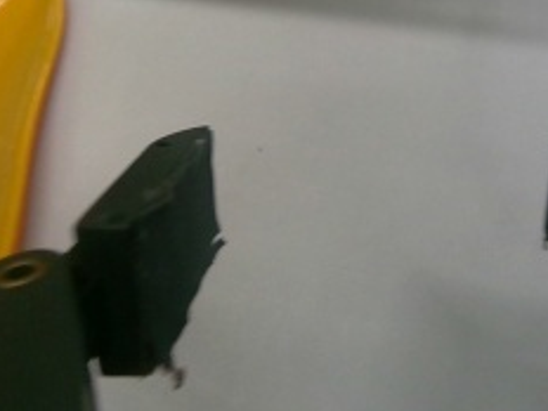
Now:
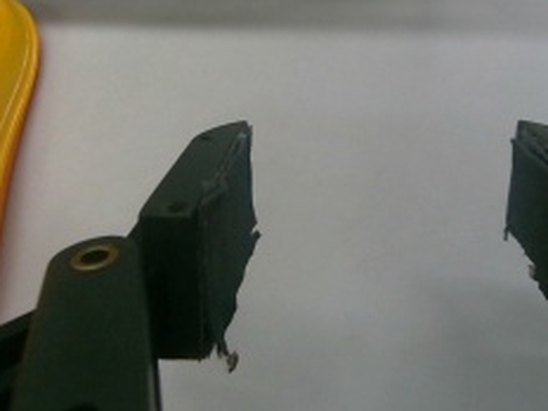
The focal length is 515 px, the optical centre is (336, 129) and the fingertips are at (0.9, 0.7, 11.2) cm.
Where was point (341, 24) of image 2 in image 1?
[387, 16]
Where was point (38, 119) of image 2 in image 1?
[65, 87]
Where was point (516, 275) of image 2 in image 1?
out of view
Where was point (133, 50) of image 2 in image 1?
[165, 21]
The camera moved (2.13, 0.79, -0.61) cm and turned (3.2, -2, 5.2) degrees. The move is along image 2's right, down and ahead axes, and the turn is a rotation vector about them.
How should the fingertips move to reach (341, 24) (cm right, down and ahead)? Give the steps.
Match in image 1: (387, 16)
Lens distortion: small
With the camera's turn undone = (387, 16) rotated by (-3.2, 2, -5.2) degrees = (395, 40)
Disparity in x = 395 - 341 = 54 px
Pixels from centre = 395 - 336 = 59 px
Depth = (focal length * move right - pixels from centre * move ahead) / disparity = (515 * 2.13 - 59 * (-0.61)) / 54 = (1096.95 - (-35.99)) / 54 = 1132.94 / 54 = 21.0 cm
Right of the camera = (x - centre x) * depth / focal length = (341 - 336) * 21.0 / 515 = 0.2 cm
Down from the camera = (y - centre y) * depth / focal length = (24 - 129) * 21.0 / 515 = -4.3 cm
From the fingertips = (right, down, depth) - fingertips = (0.2, -4.3, 21.0) - (0.9, 0.7, 11.2) = (-0.7, -5.0, 9.8) cm
Would closing now pinch that exact spot? no
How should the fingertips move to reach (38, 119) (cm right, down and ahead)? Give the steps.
Match in image 1: (65, 87)
Lens distortion: small
With the camera's turn undone = (65, 87) rotated by (-3.2, 2, -5.2) degrees = (87, 140)
Disparity in x = 87 - 38 = 49 px
Pixels from centre = 87 - 336 = -249 px
Depth = (focal length * move right - pixels from centre * move ahead) / disparity = (515 * 2.13 - (-249) * (-0.61)) / 49 = (1096.95 - 151.89) / 49 = 945.06 / 49 = 19.3 cm
Right of the camera = (x - centre x) * depth / focal length = (38 - 336) * 19.3 / 515 = -11.2 cm
Down from the camera = (y - centre y) * depth / focal length = (119 - 129) * 19.3 / 515 = -0.4 cm
From the fingertips = (right, down, depth) - fingertips = (-11.2, -0.4, 19.3) - (0.9, 0.7, 11.2) = (-12.1, -1.1, 8.1) cm
Would closing now pinch that exact spot? no
